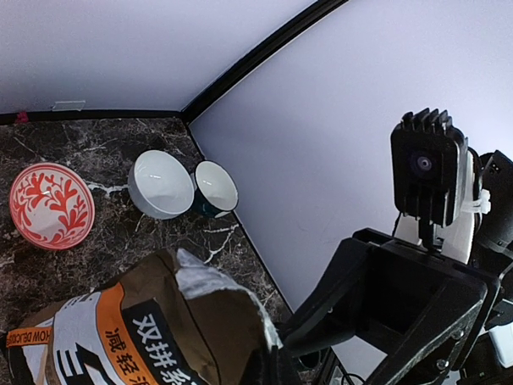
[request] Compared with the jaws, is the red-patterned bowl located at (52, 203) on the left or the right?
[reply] left
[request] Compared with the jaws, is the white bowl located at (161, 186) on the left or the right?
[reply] left
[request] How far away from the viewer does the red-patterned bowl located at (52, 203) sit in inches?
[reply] about 12.5 in
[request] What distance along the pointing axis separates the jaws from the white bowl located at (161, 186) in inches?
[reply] about 15.3 in
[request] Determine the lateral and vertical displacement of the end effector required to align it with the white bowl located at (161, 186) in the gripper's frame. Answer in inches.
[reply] left 7.1 in, down 3.2 in
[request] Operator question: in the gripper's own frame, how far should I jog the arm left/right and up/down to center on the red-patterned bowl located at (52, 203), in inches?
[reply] left 11.2 in, down 1.6 in
